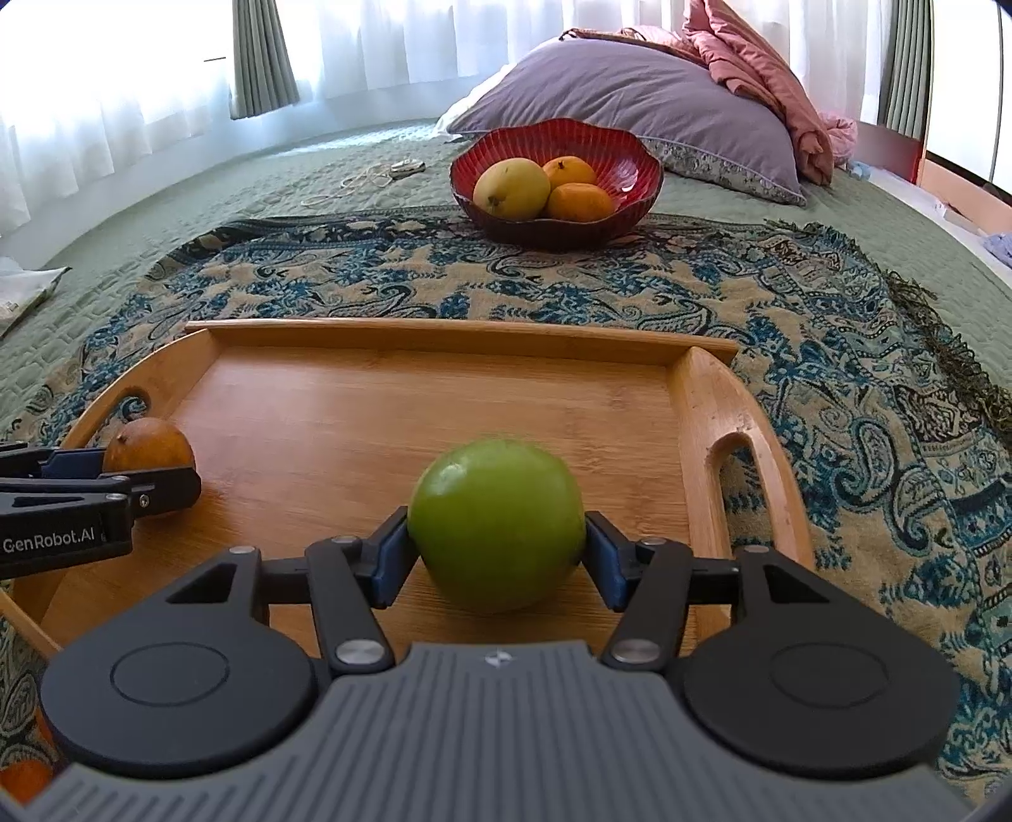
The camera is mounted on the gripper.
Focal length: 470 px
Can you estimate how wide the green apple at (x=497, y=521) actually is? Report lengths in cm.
4.5 cm

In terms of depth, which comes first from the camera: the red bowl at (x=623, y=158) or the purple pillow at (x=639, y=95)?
the red bowl

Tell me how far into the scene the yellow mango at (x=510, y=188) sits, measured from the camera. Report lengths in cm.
39.7 cm

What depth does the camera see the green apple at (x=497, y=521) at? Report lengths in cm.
11.0 cm

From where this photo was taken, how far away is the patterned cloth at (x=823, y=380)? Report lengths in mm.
237 mm

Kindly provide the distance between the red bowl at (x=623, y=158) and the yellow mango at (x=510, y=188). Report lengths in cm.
14.6 cm

